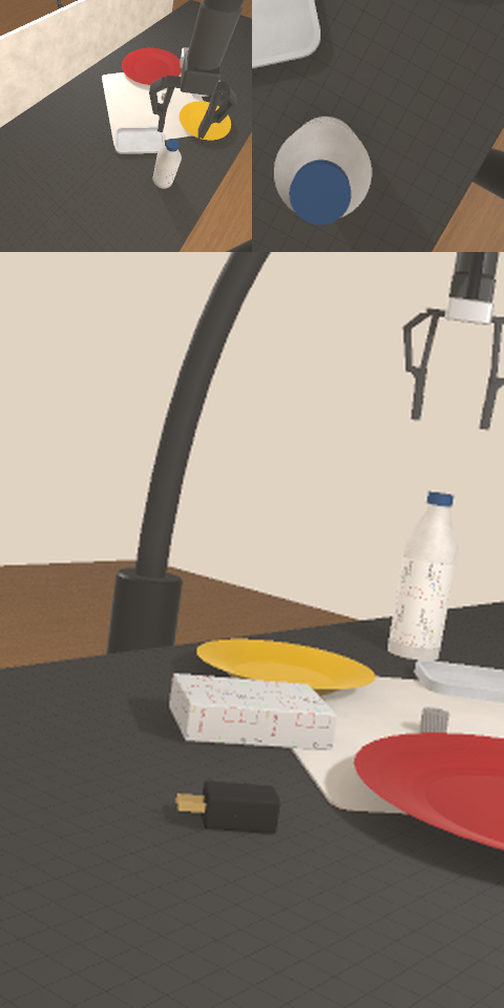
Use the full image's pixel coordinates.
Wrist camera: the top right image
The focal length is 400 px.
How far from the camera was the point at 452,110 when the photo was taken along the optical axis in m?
0.395

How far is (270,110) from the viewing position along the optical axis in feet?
1.227

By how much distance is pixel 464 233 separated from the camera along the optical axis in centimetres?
135.8

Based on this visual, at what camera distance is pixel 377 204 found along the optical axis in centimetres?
39.2

